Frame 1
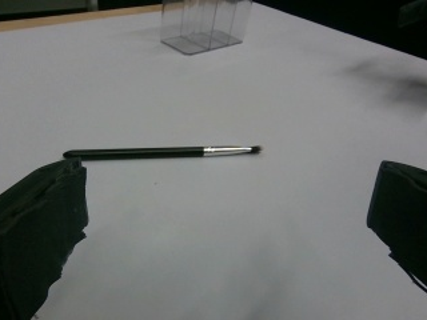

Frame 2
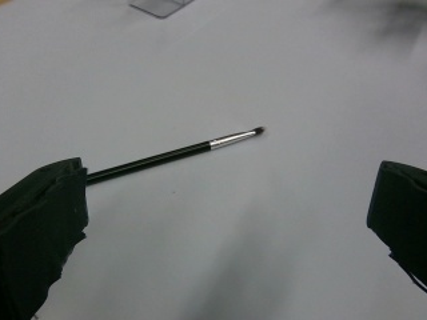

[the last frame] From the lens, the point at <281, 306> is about 172mm away.
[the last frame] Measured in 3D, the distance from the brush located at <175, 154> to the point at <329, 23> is 290mm.
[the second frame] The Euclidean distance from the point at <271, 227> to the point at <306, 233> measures 24mm.
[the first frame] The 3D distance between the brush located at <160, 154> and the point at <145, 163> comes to 15mm.
